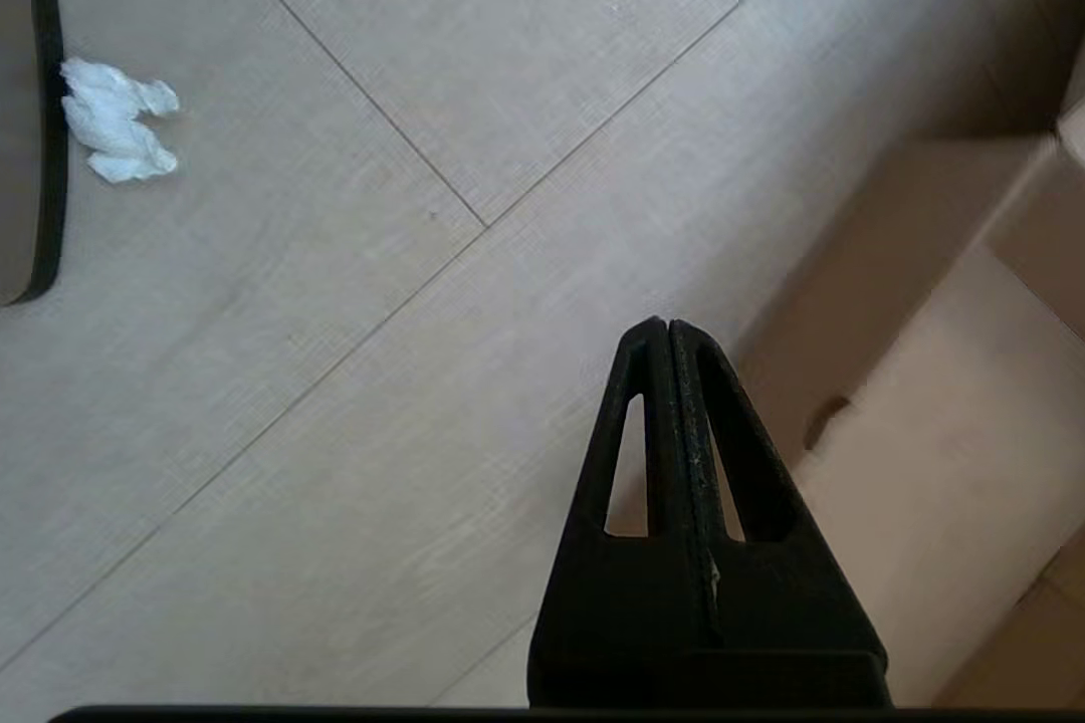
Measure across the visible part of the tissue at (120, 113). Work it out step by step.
Real span ≈ 5.5 cm
Edge pixels: (120, 70), (120, 182)
Span in pixels = 182 − 70 = 112 px
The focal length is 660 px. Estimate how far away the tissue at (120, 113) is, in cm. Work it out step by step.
Distance from the camera = focal length × real span / span in pixels = 660 × 5.5 / 112 = 32.4 cm
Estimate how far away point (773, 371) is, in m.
0.397
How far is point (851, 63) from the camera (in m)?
0.392
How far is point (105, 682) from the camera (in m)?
0.428
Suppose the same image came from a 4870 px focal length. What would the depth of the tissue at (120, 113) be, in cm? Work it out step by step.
Distance from the camera = focal length × real span / span in pixels = 4870 × 5.5 / 112 = 239.2 cm
